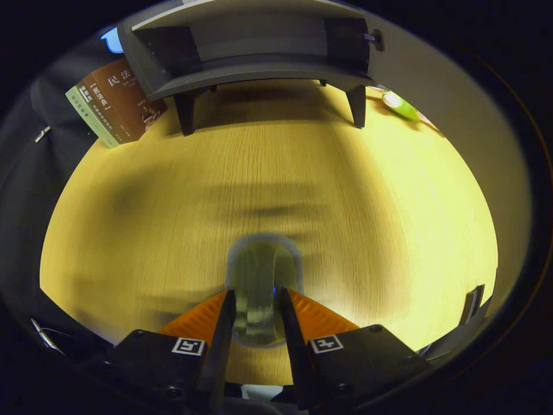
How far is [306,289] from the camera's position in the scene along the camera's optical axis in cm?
17.6

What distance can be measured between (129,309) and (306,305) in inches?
8.80

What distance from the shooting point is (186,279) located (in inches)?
7.06

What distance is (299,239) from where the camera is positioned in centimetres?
20.4

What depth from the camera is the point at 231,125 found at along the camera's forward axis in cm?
30.5

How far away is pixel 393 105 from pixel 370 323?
1.530ft

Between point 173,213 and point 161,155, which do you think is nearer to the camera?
point 173,213

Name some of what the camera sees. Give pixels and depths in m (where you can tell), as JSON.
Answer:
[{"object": "small grey cabinet", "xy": [253, 52]}, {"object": "wooden table", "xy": [171, 202], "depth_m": 0.228}, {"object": "clear glass cup", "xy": [262, 276]}, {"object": "pale door", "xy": [438, 86]}]

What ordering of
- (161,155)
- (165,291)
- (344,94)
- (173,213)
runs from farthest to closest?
(344,94) → (161,155) → (173,213) → (165,291)

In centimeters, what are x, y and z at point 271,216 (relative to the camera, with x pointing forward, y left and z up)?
(21.8, 0.6, -1.2)

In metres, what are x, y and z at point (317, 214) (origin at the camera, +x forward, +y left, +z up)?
(0.219, -0.048, -0.009)

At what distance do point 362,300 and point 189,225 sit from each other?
0.225 m

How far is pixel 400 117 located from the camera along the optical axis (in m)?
0.355

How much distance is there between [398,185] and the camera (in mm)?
245

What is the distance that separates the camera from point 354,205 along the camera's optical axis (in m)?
0.227

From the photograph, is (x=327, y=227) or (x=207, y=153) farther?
(x=207, y=153)

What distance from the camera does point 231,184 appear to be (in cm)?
24.0

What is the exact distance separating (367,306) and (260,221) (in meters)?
0.169
